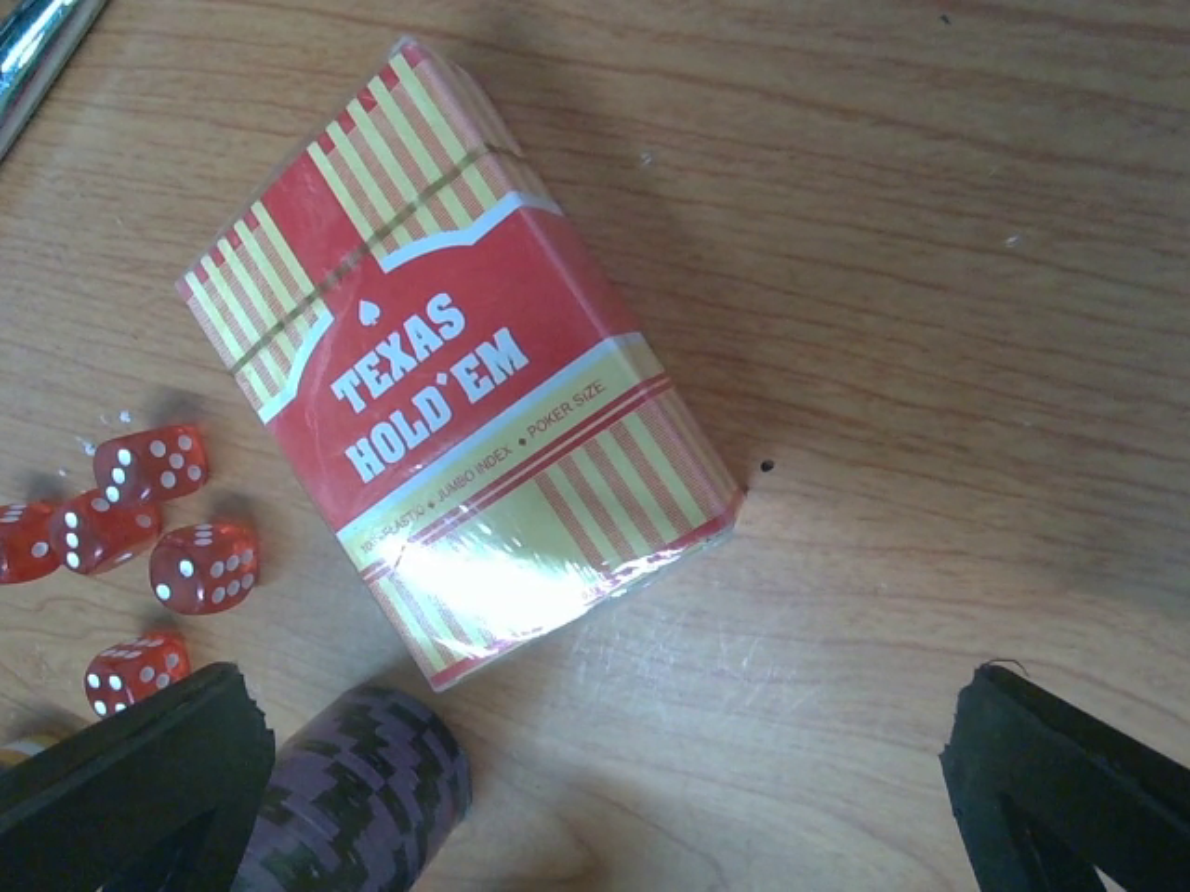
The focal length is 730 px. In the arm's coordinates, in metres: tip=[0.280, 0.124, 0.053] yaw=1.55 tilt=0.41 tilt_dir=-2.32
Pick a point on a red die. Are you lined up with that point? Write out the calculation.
Red die: pixel (97, 534)
Spot straight below the gripper: (677, 586)
Error right in the image ≈ -0.127 m
Error up in the image ≈ 0.001 m
Image right, in the arm's axes = (cos(yaw), sin(yaw)) = (cos(1.55), sin(1.55)) = (0.021, 1.000)
Image up, in the arm's axes = (-sin(yaw), cos(yaw)) = (-1.000, 0.021)
Move = error right × image right + error up × image up = -0.127 × (0.021, 1.000) + 0.001 × (-1.000, 0.021) = (-0.004, -0.127) m
Target = tip + move = (0.280, 0.124) + (-0.004, -0.127) = (0.276, -0.003) m
Length of the move = √((-0.004)² + (-0.127)²) = 0.127 m
Lined up (within 0.02 m)? 0.127 ≥ 0.02, so no
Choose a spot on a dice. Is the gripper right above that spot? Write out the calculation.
Dice: pixel (205, 567)
Spot straight below the gripper: (677, 586)
Error right in the image ≈ -0.098 m
Error up in the image ≈ -0.003 m
Image right, in the arm's axes = (cos(yaw), sin(yaw)) = (cos(1.55), sin(1.55)) = (0.021, 1.000)
Image up, in the arm's axes = (-sin(yaw), cos(yaw)) = (-1.000, 0.021)
Move = error right × image right + error up × image up = -0.098 × (0.021, 1.000) + (-0.003) × (-1.000, 0.021) = (0.001, -0.098) m
Target = tip + move = (0.280, 0.124) + (0.001, -0.098) = (0.281, 0.026) m
Length of the move = √(0.001² + (-0.098)²) = 0.098 m
Lined up (within 0.02 m)? 0.098 ≥ 0.02, so no
